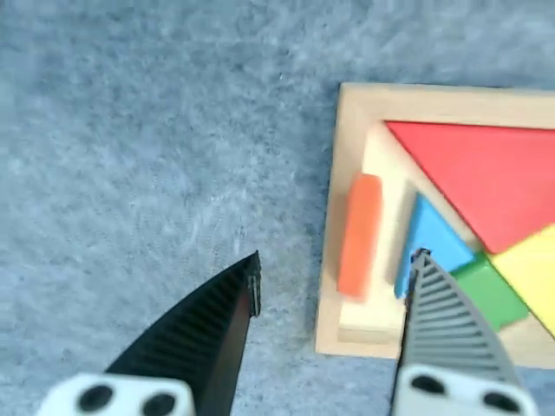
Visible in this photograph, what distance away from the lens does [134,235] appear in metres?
0.164

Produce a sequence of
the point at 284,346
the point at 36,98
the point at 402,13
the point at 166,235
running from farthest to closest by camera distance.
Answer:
1. the point at 284,346
2. the point at 166,235
3. the point at 36,98
4. the point at 402,13

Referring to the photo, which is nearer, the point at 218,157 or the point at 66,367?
the point at 218,157

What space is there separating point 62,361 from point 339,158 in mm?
183

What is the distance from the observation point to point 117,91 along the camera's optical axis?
0.438ft

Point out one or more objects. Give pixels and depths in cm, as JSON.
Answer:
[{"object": "blue triangle", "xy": [434, 239], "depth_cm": 14.8}]

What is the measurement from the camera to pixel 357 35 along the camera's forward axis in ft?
0.393

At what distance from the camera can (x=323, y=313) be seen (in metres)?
0.171

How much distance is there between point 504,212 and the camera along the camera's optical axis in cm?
13.7

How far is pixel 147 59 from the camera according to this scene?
128 millimetres

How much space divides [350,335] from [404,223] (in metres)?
0.062

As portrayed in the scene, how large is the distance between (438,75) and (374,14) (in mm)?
28

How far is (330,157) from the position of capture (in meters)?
0.141

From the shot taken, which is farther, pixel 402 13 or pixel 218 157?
pixel 218 157

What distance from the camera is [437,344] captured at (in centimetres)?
8.5

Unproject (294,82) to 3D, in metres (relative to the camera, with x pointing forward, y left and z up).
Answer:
(0.128, -0.006, 0.042)

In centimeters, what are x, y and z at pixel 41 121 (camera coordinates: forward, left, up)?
(14.1, 8.5, 3.2)

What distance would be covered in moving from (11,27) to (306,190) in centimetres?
11.1
